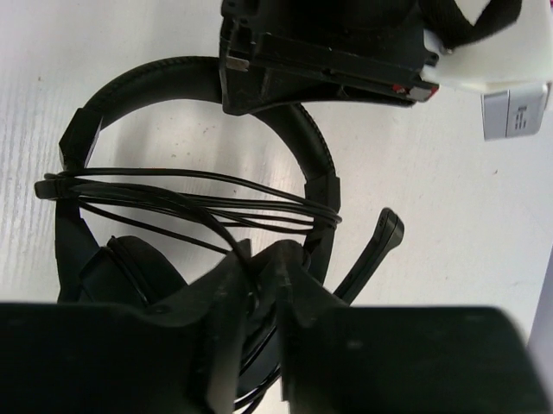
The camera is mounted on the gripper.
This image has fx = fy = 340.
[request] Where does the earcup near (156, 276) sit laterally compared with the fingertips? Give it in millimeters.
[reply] 46 millimeters left.
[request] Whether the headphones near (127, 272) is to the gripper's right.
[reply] No
